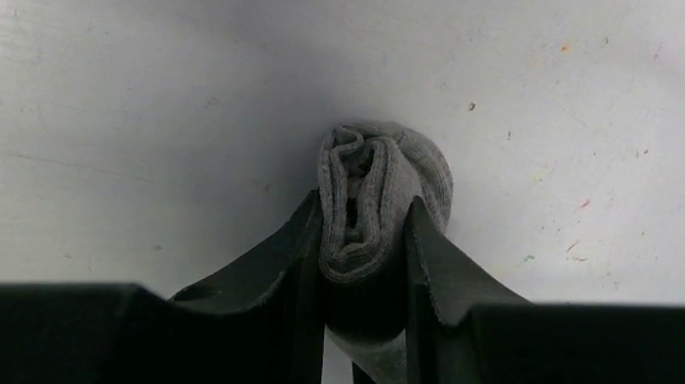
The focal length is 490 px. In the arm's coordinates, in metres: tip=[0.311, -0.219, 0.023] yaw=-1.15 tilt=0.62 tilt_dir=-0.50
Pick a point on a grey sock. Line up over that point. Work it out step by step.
Grey sock: at (386, 163)
Where the gripper would land: (348, 179)
Offset right in the picture ~ 0.005 m
Offset up in the picture ~ 0.013 m
Picture right, in the arm's axes = (cos(yaw), sin(yaw)) = (cos(-1.15), sin(-1.15)) = (0.408, -0.913)
Picture up, in the arm's axes = (-sin(yaw), cos(yaw)) = (0.913, 0.408)
Move = offset right * picture right + offset up * picture up = 0.005 * (0.408, -0.913) + 0.013 * (0.913, 0.408) = (0.014, 0.001) m
Goal = tip + move = (0.311, -0.219) + (0.014, 0.001) = (0.325, -0.218) m
Distance to move = sqrt(0.014**2 + 0.001**2) = 0.014 m
Lined up to begin with (within 0.02 m)? 0.014 < 0.02, so yes
